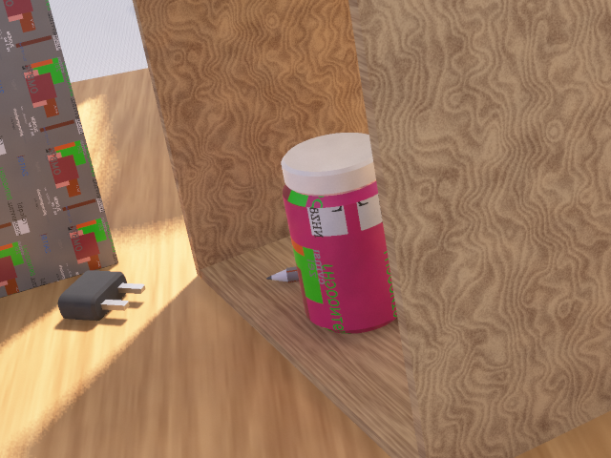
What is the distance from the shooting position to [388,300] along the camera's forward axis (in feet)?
2.21

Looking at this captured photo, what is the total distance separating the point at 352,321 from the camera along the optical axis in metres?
0.67

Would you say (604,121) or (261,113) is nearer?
(604,121)

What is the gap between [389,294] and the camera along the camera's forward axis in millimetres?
674

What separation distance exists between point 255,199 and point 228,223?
25 millimetres

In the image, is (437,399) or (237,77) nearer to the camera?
(437,399)

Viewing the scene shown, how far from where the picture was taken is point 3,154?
2.580 ft

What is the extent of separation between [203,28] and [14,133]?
15.2 centimetres

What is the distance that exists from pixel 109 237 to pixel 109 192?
0.476ft

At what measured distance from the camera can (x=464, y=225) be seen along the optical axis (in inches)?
19.99

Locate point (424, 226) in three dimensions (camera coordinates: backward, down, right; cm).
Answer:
(-49.8, -0.1, 5.1)

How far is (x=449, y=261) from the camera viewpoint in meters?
0.51

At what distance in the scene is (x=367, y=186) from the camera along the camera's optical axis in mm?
648

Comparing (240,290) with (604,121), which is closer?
(604,121)

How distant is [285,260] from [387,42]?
1.121 feet

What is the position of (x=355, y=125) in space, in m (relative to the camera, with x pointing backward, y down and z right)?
(-0.815, -0.073, 0.035)

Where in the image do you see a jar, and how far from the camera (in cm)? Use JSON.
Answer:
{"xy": [338, 233], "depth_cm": 65.0}

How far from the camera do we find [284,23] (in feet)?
2.51
